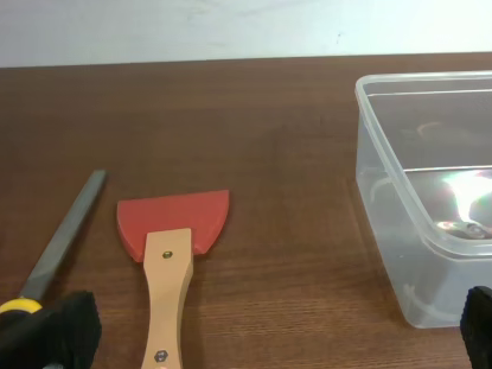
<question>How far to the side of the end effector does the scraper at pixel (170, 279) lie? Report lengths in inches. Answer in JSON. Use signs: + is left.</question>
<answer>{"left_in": 3.1}</answer>
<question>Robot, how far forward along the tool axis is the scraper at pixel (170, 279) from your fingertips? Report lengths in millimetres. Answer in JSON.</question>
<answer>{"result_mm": 134}</answer>
